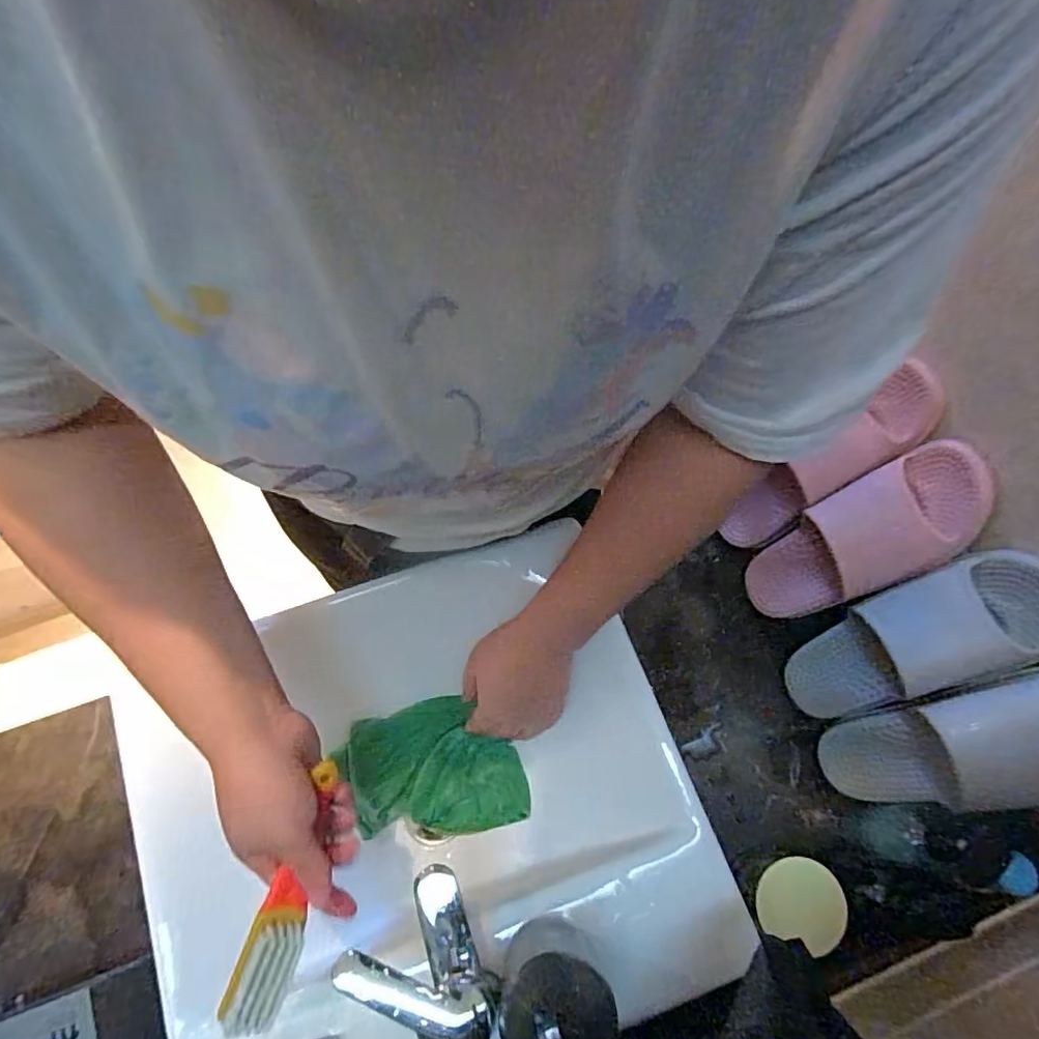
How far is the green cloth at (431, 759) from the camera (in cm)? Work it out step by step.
Opposite edges: (338, 767), (524, 767)
Real span ~ 19.1 cm
Apparent span = 524 - 338 = 186 px
Focal length ~ 580 px
Depth = focal length * real span / apparent span = 580 * 19.1 / 186 = 59.6 cm
